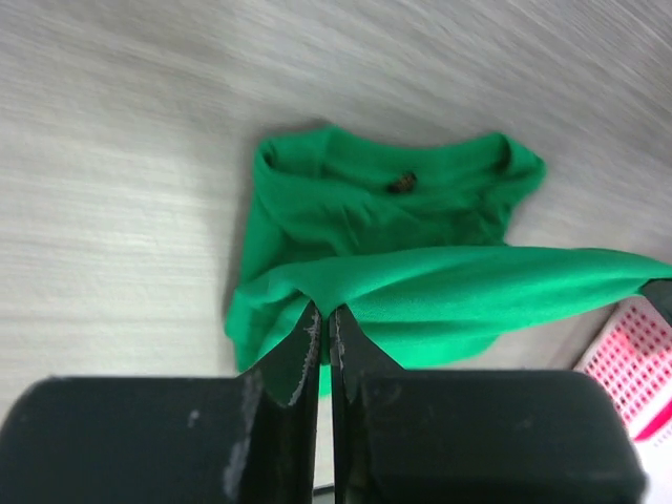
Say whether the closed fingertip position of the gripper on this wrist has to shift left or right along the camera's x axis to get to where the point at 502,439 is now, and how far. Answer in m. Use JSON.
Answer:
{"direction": "right", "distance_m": 0.016}

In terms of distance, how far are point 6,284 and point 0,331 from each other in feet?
0.10

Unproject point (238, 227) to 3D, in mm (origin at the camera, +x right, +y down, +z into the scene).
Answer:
(-56, -16, 237)

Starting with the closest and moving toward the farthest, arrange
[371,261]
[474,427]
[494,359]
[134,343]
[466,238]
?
[474,427], [371,261], [134,343], [466,238], [494,359]

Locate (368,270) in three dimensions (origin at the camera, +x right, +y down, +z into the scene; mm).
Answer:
(12, 6, 166)

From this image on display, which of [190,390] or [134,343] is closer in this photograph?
[190,390]

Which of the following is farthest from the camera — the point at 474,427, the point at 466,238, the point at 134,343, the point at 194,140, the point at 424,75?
the point at 466,238

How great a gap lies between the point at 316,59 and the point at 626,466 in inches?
8.24

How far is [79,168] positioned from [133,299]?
0.267 ft

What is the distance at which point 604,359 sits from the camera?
0.51m

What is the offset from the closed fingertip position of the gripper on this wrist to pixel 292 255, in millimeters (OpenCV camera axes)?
(-24, -17, 102)

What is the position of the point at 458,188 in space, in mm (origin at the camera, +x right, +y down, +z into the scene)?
(83, -45, 282)

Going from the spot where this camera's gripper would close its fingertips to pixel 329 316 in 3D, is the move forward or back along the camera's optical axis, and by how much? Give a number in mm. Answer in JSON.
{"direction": "back", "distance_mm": 28}

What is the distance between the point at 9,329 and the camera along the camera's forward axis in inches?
8.46

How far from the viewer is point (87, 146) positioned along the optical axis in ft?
0.60

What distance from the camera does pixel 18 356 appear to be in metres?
0.23

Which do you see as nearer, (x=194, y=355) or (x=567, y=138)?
(x=194, y=355)

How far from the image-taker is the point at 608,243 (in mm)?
422

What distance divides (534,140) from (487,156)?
1.83 inches

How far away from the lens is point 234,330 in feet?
0.88

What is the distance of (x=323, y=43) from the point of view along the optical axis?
201 millimetres

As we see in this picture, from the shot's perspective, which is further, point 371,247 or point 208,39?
point 371,247

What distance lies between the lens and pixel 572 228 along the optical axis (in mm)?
380

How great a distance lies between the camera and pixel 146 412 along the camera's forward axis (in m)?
0.03

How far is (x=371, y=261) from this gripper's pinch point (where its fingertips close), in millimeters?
33

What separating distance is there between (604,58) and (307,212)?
23.4cm

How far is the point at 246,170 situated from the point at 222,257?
56 millimetres
